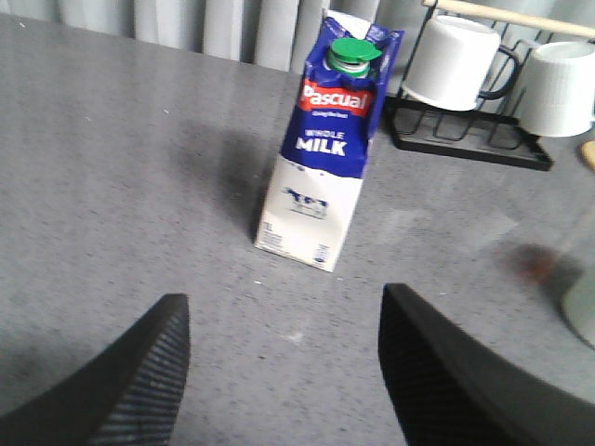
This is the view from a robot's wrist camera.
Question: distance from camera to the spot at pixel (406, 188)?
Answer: about 55.7cm

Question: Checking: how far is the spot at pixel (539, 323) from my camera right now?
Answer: about 42.2cm

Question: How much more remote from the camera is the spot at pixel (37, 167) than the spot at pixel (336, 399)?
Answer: about 12.4cm

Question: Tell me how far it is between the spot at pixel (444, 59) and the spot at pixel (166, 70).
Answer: about 38.4cm

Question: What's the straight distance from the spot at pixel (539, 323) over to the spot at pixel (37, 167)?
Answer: about 49.8cm

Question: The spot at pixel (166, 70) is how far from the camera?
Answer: about 66.3cm

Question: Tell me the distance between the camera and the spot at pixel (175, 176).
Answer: about 48.0cm

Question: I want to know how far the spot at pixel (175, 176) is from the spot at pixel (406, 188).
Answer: about 27.3cm

